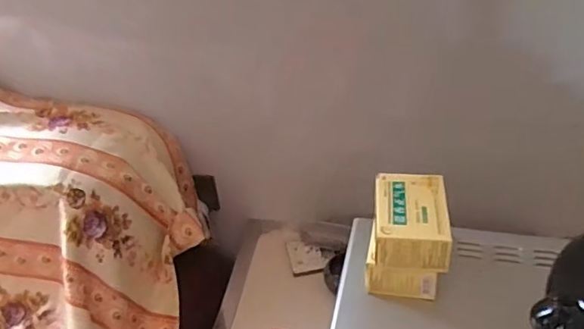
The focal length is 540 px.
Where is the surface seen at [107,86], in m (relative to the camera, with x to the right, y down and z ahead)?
(-0.448, -0.190, 1.311)

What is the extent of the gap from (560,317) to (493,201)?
2.022 ft

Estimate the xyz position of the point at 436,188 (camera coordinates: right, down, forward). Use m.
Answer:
(0.149, 0.025, 0.557)

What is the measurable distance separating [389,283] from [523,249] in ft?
0.553

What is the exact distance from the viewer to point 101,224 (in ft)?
2.594

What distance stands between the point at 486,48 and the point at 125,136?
62.9 cm

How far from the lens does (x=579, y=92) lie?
87.0 cm

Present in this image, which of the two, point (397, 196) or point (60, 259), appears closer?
point (397, 196)

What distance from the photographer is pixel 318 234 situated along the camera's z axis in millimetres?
969

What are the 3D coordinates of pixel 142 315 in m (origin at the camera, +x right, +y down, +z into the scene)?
(-0.235, 0.237, 0.846)

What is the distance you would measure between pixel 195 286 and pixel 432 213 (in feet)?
1.849

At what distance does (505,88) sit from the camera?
3.050ft

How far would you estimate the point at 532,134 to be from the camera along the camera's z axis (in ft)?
3.041

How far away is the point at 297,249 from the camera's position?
98.9cm

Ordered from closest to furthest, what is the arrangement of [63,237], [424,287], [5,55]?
[424,287] → [63,237] → [5,55]

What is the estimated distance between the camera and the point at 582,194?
0.893m

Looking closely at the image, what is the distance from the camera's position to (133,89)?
53.62 inches

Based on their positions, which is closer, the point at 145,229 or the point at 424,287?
the point at 424,287

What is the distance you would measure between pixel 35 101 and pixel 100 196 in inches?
11.71

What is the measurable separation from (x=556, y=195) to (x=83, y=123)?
80.7 centimetres

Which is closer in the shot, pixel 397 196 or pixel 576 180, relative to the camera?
pixel 397 196

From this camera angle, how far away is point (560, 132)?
90.2 cm

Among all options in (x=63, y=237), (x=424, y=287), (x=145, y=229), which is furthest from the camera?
(x=145, y=229)
